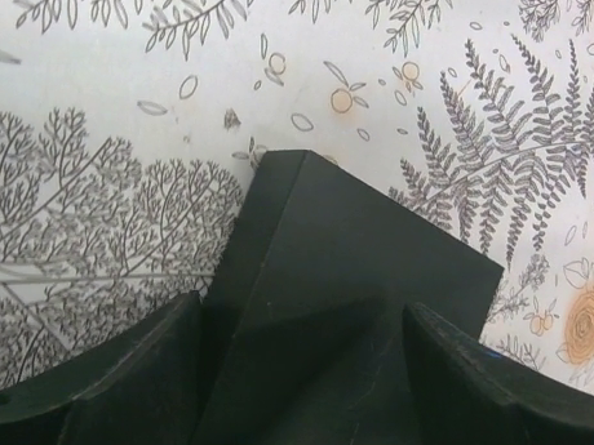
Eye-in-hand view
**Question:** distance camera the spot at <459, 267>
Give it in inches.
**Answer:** Approximately 6.9 inches

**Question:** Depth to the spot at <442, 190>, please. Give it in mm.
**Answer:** Approximately 203 millimetres

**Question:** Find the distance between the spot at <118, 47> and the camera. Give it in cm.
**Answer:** Approximately 13.5 centimetres

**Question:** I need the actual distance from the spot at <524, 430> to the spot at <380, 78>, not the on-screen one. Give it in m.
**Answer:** Approximately 0.139 metres

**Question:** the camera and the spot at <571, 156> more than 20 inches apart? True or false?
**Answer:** False

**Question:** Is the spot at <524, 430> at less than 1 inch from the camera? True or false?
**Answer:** False

